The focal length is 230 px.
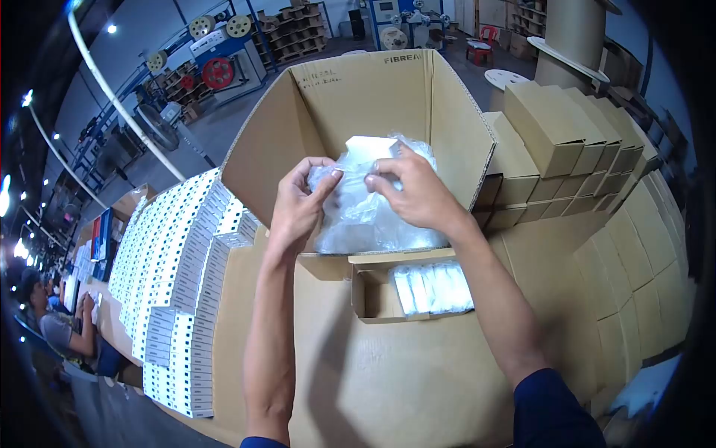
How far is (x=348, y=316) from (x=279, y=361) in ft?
0.796

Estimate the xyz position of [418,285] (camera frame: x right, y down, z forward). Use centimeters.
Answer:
(12.0, 11.1, 39.9)

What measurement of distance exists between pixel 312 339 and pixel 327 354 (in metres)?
0.049

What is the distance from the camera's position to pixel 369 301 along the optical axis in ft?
1.623

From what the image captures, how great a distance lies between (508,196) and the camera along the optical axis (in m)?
0.430

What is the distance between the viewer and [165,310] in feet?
1.348

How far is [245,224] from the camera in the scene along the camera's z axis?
0.598 m

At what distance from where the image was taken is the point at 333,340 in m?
0.456

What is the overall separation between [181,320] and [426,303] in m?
0.605

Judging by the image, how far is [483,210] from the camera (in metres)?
0.459

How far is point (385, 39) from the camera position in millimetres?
2686

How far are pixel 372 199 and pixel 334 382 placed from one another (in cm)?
38.9

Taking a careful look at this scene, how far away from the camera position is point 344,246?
1.486 ft

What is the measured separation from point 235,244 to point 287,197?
0.458m

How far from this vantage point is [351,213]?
319 millimetres

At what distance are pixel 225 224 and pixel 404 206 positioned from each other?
0.538 meters

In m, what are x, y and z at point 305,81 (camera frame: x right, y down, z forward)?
(-0.095, -0.292, 0.397)

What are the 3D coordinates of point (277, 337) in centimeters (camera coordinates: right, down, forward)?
(-9.7, 14.7, 26.1)
